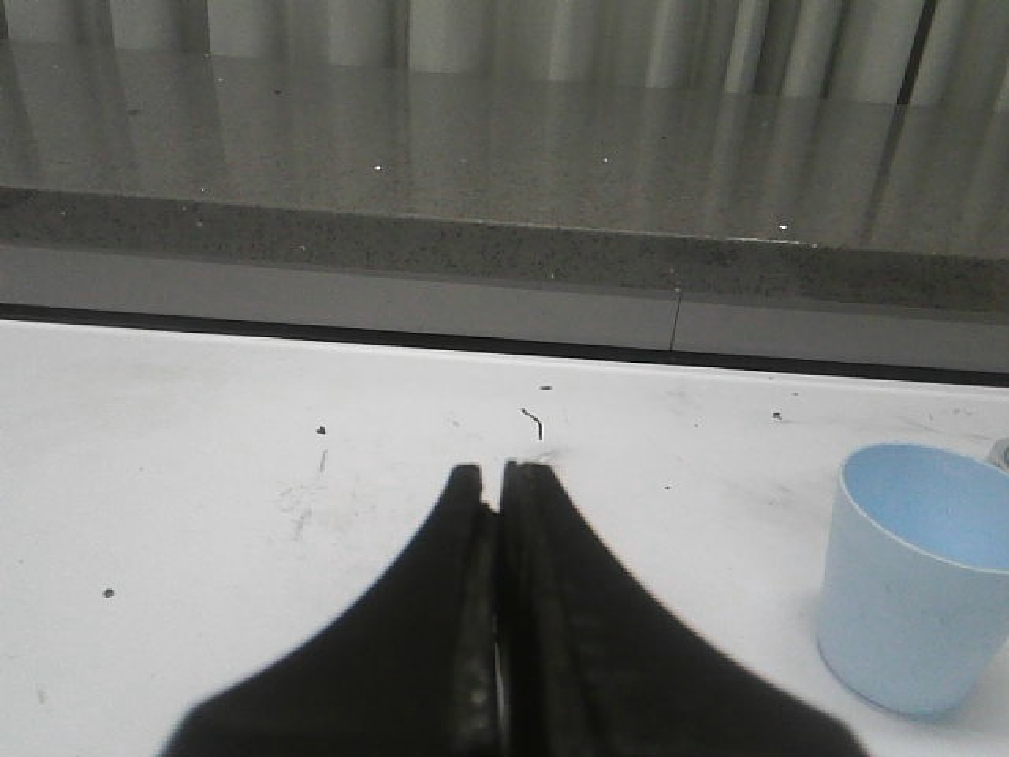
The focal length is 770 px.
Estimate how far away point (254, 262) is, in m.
0.529
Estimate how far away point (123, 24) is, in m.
1.086
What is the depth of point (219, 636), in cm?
31.2
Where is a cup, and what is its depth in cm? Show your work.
Pixel: (918, 576)
Endpoints: (912, 443), (912, 716)
Apparent span = 716 − 443 = 273 px
True span ≈ 10.4 cm
Distance = focal length × true span / apparent span = 770 × 10.4 / 273 = 29.3 cm
